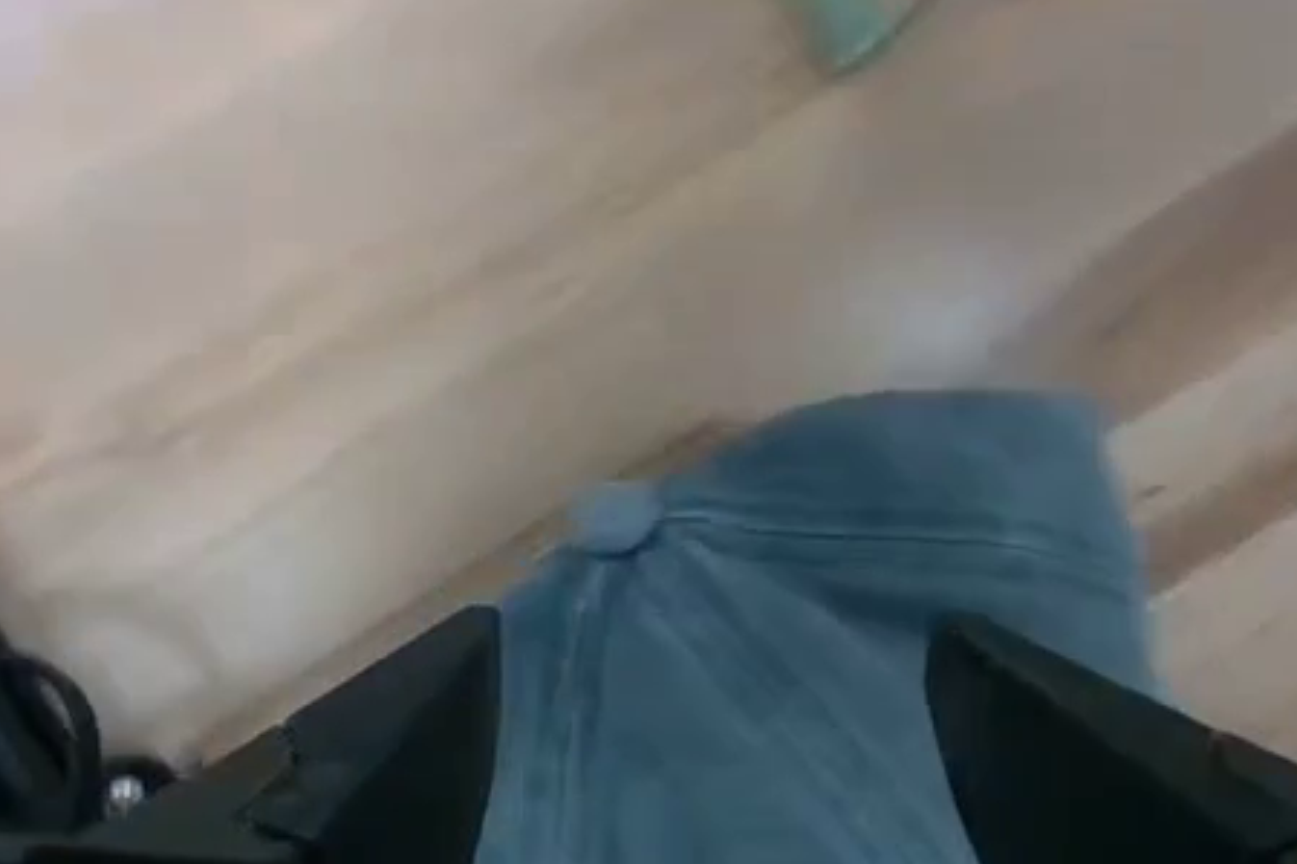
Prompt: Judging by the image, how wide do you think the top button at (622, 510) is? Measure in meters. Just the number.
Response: 0.016

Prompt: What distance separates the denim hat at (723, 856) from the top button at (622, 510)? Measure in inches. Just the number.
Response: 2.4

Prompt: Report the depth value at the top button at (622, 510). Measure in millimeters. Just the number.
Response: 170

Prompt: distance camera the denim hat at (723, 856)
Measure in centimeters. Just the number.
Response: 15.4

